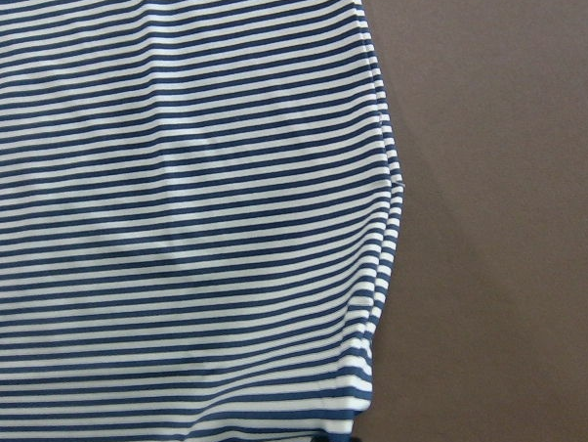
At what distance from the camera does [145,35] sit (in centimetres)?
25.0

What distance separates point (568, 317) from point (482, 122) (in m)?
0.099

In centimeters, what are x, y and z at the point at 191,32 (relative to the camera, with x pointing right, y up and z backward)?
(-5.6, 10.4, -24.9)

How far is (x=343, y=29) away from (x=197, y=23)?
0.081 m

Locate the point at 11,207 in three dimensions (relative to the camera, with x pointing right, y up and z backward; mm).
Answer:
(-154, 7, -247)

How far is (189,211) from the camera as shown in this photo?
23.3 centimetres

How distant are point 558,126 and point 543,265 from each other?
66mm

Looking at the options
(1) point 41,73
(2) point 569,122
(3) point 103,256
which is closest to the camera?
(2) point 569,122

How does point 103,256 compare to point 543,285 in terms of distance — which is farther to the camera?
point 103,256

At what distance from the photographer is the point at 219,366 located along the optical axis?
8.58 inches

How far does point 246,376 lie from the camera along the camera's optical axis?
0.673 ft

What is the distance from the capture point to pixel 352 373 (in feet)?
0.593

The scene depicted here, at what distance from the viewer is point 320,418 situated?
173mm

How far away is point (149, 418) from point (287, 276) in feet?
0.309

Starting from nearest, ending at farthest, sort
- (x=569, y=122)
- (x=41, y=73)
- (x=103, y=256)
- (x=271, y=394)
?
(x=271, y=394) → (x=569, y=122) → (x=103, y=256) → (x=41, y=73)

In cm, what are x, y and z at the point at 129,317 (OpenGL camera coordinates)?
(-8.4, -4.9, -23.1)

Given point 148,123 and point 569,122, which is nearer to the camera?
point 569,122

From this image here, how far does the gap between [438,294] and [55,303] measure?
195 mm

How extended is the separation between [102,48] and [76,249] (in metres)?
0.114

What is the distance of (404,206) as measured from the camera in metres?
0.219

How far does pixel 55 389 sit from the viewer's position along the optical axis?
9.07 inches

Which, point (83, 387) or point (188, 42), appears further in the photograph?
point (188, 42)

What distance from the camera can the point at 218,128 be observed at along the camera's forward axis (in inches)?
9.42
